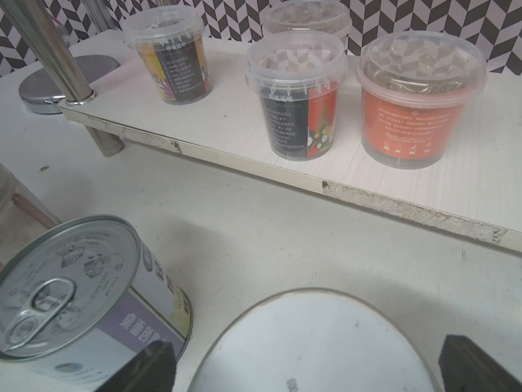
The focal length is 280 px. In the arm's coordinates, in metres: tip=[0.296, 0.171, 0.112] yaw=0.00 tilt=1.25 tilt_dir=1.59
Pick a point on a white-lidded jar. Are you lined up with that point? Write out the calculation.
White-lidded jar: at (307, 368)
Where the gripper would land if lowered vertically: (305, 351)
Error right in the image ~ 0.001 m
Error up in the image ~ -0.005 m
Image right, in the arm's axes = (cos(yaw), sin(yaw)) = (cos(0.00), sin(0.00)) = (1.000, 0.000)
Image up, in the arm's axes = (-sin(yaw), cos(yaw)) = (0.000, 1.000)
Move = error right * image right + error up * image up = 0.001 * (1.000, 0.000) + (-0.005) * (0.000, 1.000) = (0.001, -0.005) m
Target = tip + move = (0.296, 0.171) + (0.001, -0.005) = (0.297, 0.166) m
Length of the move = sqrt(0.001**2 + (-0.005)**2) = 0.005 m
Lined up (within 0.02 m)? 0.005 < 0.02, so yes
